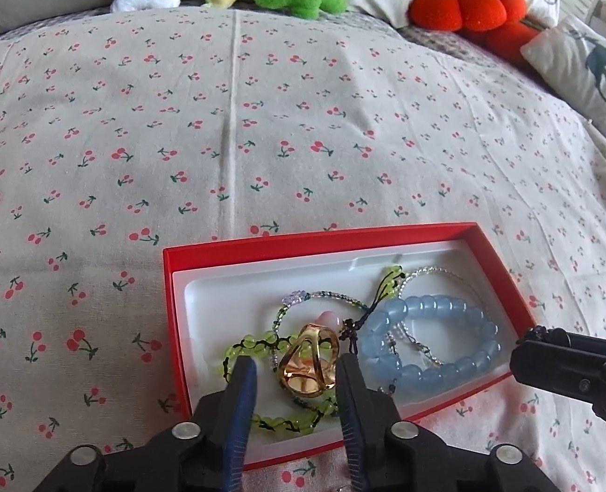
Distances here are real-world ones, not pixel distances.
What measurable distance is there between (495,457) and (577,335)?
10.9 centimetres

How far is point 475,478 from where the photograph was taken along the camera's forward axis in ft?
0.188

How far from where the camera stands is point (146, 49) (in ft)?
1.017

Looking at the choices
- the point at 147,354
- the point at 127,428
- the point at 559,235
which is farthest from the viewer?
the point at 559,235

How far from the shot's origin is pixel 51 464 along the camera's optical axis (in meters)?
0.107

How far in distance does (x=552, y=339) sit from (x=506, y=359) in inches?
1.44

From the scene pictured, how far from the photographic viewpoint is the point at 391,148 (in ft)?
0.984

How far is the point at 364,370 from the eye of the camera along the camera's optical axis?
14.3 centimetres

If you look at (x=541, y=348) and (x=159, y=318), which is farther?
(x=159, y=318)

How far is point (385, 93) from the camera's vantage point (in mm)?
362

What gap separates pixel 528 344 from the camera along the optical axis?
0.384 feet

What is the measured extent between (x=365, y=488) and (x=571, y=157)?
0.579 meters

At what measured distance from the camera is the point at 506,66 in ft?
2.058

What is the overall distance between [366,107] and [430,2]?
563mm

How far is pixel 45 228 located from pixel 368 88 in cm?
33.7

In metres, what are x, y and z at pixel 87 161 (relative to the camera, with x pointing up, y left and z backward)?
(0.070, 0.170, -0.227)

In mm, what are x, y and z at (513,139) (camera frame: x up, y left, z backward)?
(153, -293, -399)

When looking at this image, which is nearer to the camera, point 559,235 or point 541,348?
point 541,348

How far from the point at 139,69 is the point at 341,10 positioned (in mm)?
423

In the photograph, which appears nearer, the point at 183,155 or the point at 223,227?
the point at 223,227

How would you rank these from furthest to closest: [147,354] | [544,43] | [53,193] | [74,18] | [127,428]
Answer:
[544,43] > [74,18] > [53,193] > [147,354] > [127,428]

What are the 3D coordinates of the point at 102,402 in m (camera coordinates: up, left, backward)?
(-0.075, 0.099, -0.135)

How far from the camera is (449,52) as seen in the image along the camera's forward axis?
583 millimetres
